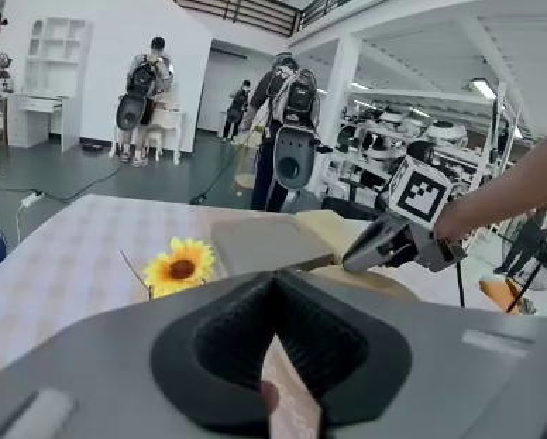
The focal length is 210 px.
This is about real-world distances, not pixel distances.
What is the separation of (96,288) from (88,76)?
11.962 feet

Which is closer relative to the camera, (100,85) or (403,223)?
(403,223)

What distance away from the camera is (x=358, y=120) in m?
2.168

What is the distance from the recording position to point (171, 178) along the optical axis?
2.430 metres

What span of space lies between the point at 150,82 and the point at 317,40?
272.4cm

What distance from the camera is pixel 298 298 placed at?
0.302ft

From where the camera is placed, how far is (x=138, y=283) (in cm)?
36.0

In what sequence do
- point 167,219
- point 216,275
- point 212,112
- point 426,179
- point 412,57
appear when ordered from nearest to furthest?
point 426,179, point 216,275, point 167,219, point 412,57, point 212,112

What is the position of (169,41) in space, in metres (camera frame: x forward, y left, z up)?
(2.179, 1.536, 2.452)

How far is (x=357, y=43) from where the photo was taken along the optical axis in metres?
2.092

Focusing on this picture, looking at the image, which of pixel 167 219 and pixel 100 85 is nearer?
pixel 167 219

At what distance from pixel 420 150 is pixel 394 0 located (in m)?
1.759

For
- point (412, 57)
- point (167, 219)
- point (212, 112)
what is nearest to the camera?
point (167, 219)

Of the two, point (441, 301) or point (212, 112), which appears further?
point (212, 112)

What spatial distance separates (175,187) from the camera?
228.2 cm

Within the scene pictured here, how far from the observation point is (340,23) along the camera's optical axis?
6.871ft

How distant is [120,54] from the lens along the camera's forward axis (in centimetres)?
205.2

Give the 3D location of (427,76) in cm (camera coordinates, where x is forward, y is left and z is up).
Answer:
(307.0, -317.6, 269.6)

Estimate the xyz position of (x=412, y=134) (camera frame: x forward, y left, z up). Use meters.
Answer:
(1.561, -1.230, 0.688)

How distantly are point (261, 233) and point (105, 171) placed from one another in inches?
101.03

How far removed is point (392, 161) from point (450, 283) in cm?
193.8

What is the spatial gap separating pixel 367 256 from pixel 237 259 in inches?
9.31

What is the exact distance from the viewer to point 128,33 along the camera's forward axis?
1.915 metres
